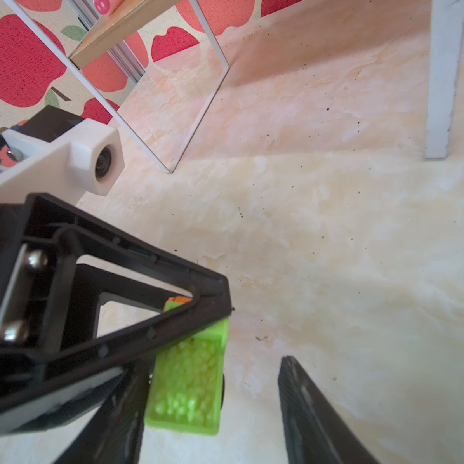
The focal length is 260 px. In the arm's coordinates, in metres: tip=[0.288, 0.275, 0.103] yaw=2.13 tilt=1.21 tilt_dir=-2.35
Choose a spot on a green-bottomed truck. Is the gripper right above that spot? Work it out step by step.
Green-bottomed truck: at (186, 387)
Where the gripper would land: (293, 404)
Error right in the picture ≈ -0.008 m
Error up in the picture ≈ -0.004 m
Picture right, in the arm's axes = (cos(yaw), sin(yaw)) = (cos(2.13), sin(2.13)) = (-0.531, 0.848)
Picture up, in the arm's axes = (-sin(yaw), cos(yaw)) = (-0.848, -0.531)
Move = error right * picture right + error up * picture up = -0.008 * (-0.531, 0.848) + (-0.004) * (-0.848, -0.531) = (0.008, -0.005) m
Goal = tip + move = (0.288, 0.275) + (0.008, -0.005) = (0.296, 0.270) m
Length of the move = sqrt(0.008^2 + (-0.005)^2) = 0.009 m
Lined up (within 0.02 m)? 0.009 < 0.02, so yes
